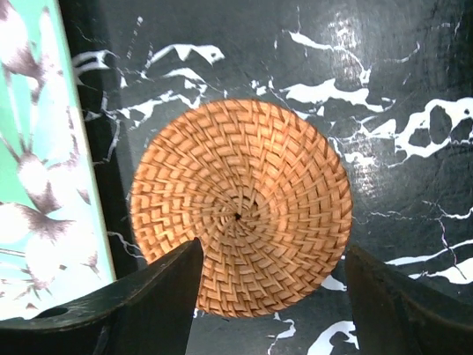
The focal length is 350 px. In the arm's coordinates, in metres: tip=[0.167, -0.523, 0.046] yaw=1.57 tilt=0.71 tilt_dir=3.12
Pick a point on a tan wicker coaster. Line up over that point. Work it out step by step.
Tan wicker coaster: at (240, 175)
Spot straight below the gripper: (271, 238)
Gap right in the picture ≈ -0.015 m
Gap up in the picture ≈ 0.031 m
Picture right, in the arm's axes = (cos(yaw), sin(yaw)) = (cos(1.57), sin(1.57)) = (0.001, 1.000)
Picture up, in the arm's axes = (-sin(yaw), cos(yaw)) = (-1.000, 0.001)
Move = gap right × picture right + gap up × picture up = -0.015 × (0.001, 1.000) + 0.031 × (-1.000, 0.001) = (-0.031, -0.015) m
Target = tip + move = (0.167, -0.523) + (-0.031, -0.015) = (0.136, -0.538) m
Length of the move = √((-0.031)² + (-0.015)²) = 0.034 m
Lined up already (within 0.02 m)? 0.034 ≥ 0.02, so no
